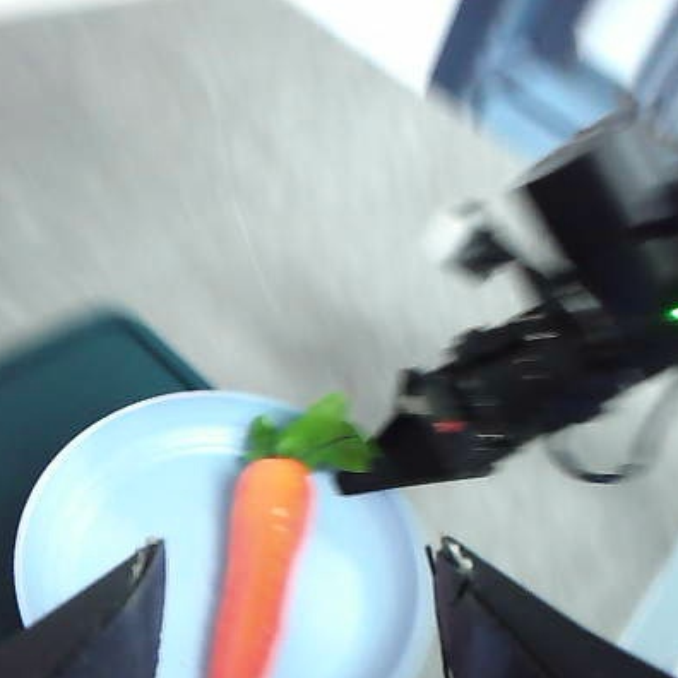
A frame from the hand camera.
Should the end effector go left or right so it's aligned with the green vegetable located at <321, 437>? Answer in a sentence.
To grasp the green vegetable located at <321, 437>, the jaws have to slide right.
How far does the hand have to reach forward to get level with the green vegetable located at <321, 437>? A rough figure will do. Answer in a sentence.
To be level with the green vegetable located at <321, 437>, the gripper must still advance 31 centimetres.
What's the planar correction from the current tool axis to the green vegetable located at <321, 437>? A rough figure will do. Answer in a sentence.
To line the gripper up with the green vegetable located at <321, 437> in its own frame, it should move 1 centimetre right and 10 centimetres down.
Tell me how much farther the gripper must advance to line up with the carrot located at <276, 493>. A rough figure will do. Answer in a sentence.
The carrot located at <276, 493> lies ahead of the gripper tips, along the gripper axis, by 28 centimetres.
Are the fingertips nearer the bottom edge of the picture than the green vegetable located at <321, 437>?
Yes.
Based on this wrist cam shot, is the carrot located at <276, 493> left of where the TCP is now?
yes
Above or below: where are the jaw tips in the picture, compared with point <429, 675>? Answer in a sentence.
The jaw tips appear above point <429, 675> in the picture.
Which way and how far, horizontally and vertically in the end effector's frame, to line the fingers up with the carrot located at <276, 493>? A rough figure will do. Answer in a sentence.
The sideways and vertical offset from the gripper's axis to the carrot located at <276, 493> is 1 centimetre left and 13 centimetres down.
